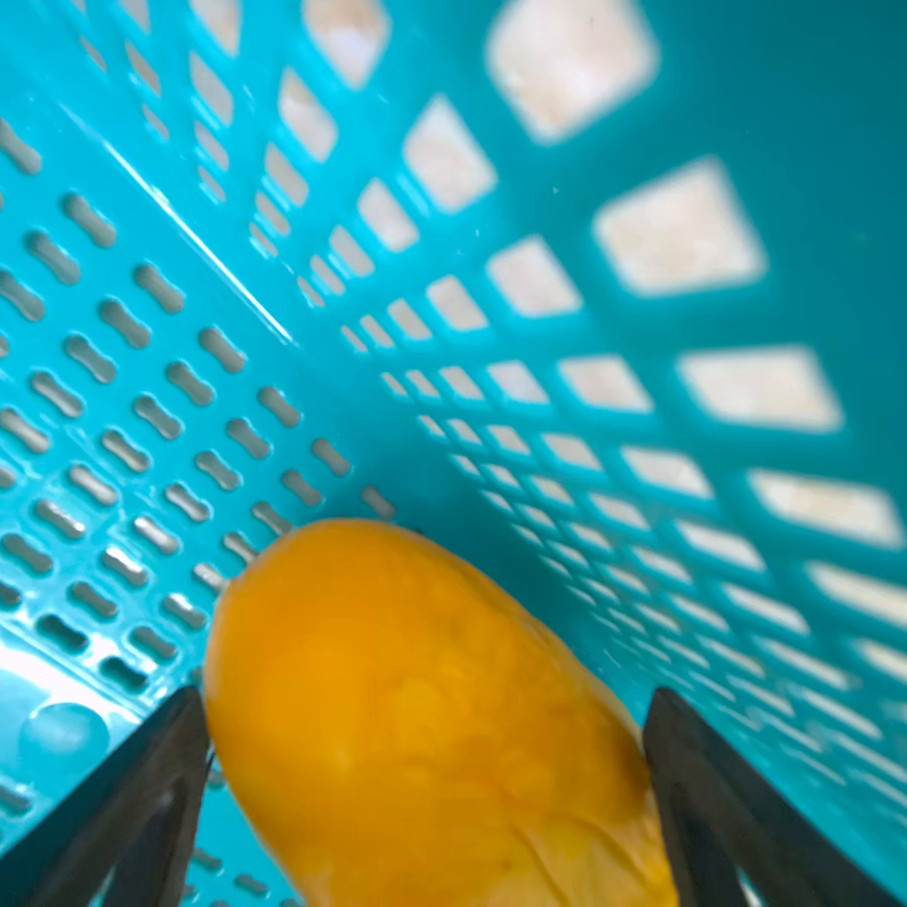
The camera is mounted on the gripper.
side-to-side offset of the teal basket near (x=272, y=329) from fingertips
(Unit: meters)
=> 0.034 meters to the left
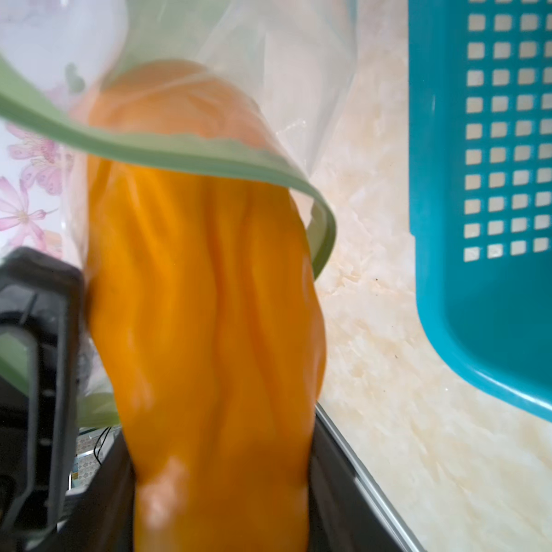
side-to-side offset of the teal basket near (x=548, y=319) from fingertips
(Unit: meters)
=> 0.144 meters to the right
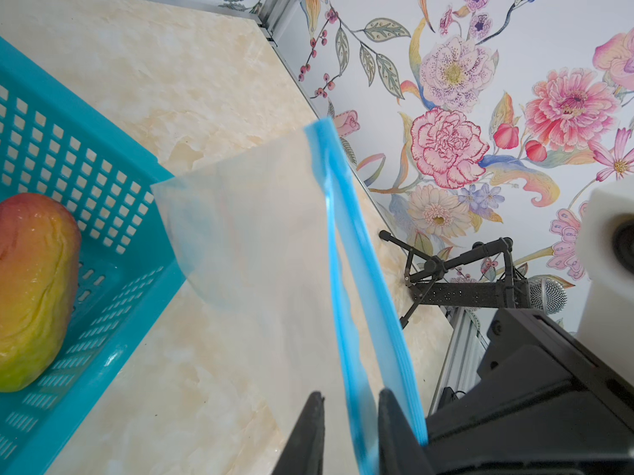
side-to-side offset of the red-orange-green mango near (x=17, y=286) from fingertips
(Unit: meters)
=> 0.202 meters to the left
